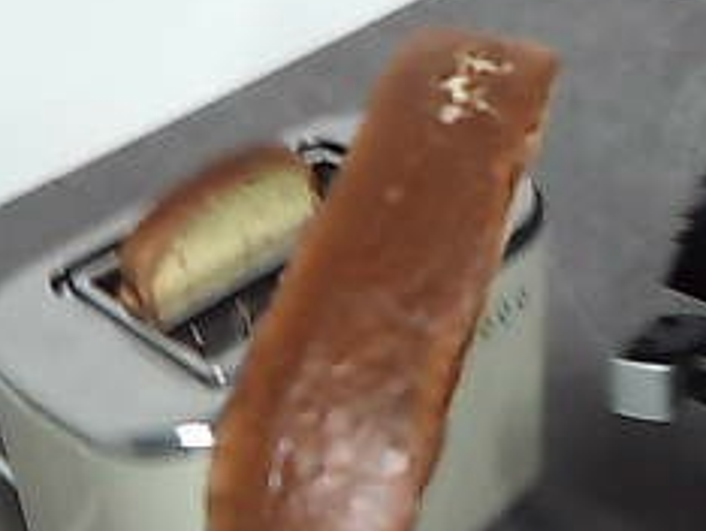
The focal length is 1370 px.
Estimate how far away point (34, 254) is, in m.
0.936
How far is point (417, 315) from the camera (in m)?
0.112
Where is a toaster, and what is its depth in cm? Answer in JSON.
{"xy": [107, 396], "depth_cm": 52.6}
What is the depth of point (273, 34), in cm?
111.8
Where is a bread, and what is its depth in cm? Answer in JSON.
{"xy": [333, 417], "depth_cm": 10.7}
